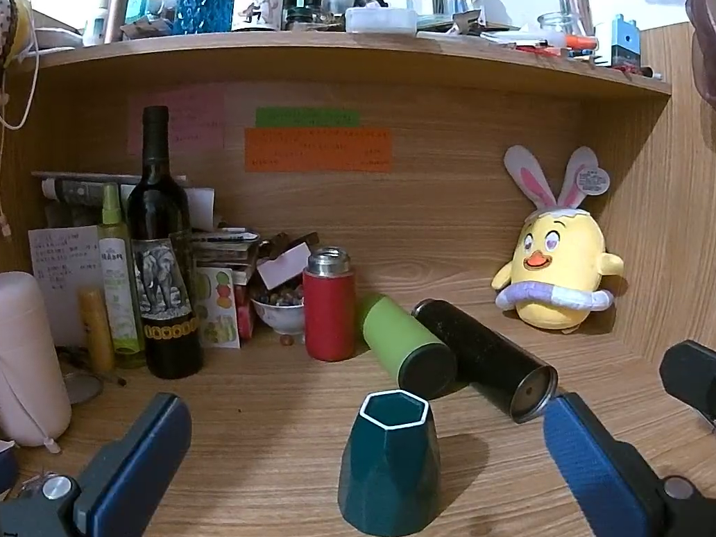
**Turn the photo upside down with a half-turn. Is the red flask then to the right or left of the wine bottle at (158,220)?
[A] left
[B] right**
A

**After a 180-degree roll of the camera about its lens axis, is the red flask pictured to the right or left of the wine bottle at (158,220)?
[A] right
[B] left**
B

